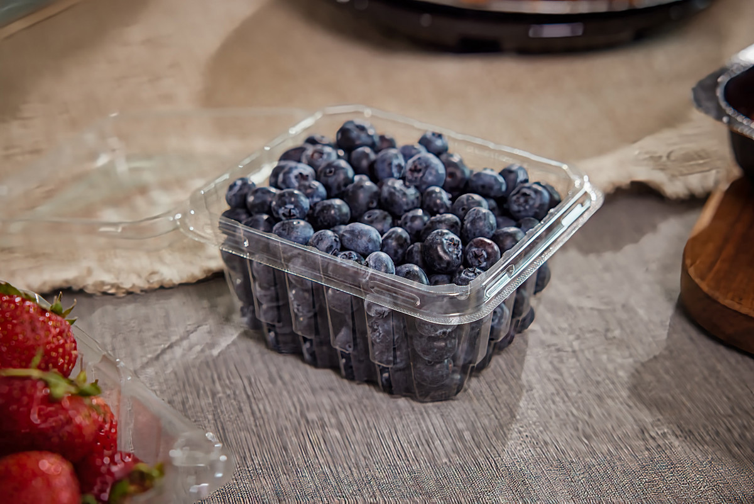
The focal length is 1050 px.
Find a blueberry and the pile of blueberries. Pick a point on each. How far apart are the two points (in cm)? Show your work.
Blueberry: at (528, 201), depth ≈ 40.2 cm
Pile of blueberries: at (385, 238), depth ≈ 38.9 cm
Gap across the image ≈ 5.7 cm
Depth gap = 40.2 - 38.9 = 1.3 cm
Total distance = √(gap across the image² + depth gap²) = √(5.7² + 1.3²) = 5.8 cm
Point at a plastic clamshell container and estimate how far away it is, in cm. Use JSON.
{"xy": [377, 301], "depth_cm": 37.0}
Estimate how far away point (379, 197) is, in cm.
40.8
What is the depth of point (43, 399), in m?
0.308
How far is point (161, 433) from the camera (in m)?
0.328
